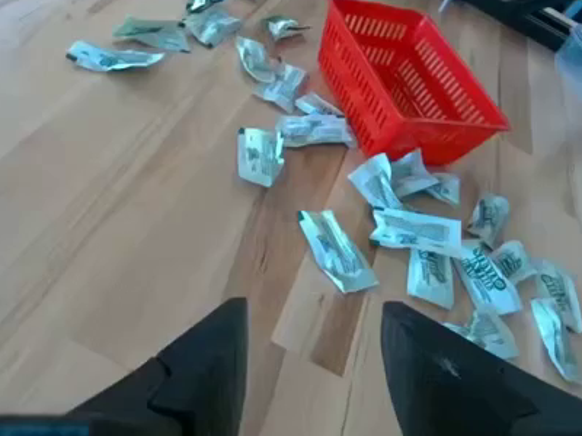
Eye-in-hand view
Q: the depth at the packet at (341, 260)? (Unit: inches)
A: 11.7
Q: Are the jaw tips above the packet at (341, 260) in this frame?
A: no
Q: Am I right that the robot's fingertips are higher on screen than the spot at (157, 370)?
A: yes
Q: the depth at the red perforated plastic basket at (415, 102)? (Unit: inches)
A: 17.2
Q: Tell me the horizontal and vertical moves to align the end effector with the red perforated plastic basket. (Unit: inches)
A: right: 4.5 / up: 1.2
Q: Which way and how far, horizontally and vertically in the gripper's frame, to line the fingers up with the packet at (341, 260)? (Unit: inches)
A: right: 1.1 / down: 2.2
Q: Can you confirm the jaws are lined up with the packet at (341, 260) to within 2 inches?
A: no
